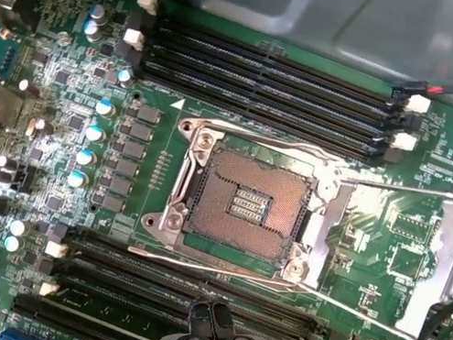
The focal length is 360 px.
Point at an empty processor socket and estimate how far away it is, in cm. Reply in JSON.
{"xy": [243, 200], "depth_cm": 19.6}
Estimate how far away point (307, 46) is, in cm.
19.4
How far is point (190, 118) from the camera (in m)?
0.195
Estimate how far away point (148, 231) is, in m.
0.196
